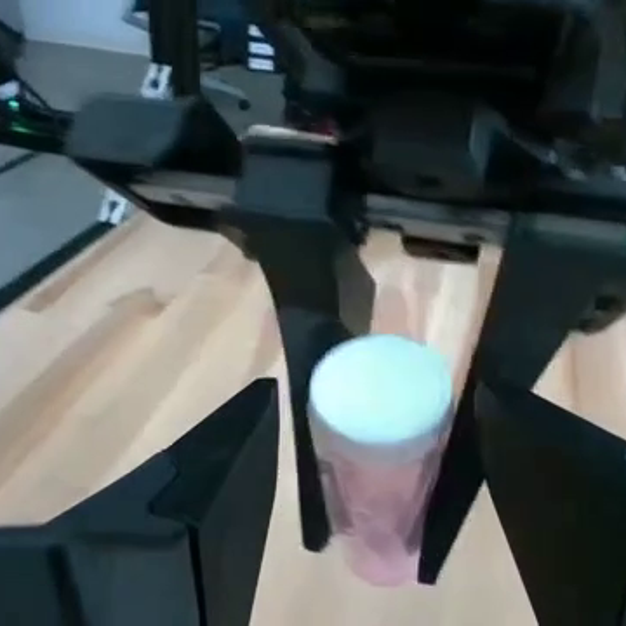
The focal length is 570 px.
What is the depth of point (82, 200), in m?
2.44
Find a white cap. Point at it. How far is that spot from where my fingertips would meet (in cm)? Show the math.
Where the fingertips would meet: at (389, 405), depth ≈ 10.9 cm
White cap: at (379, 388), depth ≈ 10.7 cm
Forward = object depth − fingertip depth = 10.7 − 10.9 = -0.2 cm
Right of the fingertips ≈ -0.2 cm
Down from the fingertips ≈ -0.4 cm
Straight-line distance = √(forward² + right² + down²) = √((-0.2)² + (-0.2)² + (-0.4)²) = 0.5 cm
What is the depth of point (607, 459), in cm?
7.1
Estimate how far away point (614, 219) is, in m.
0.12
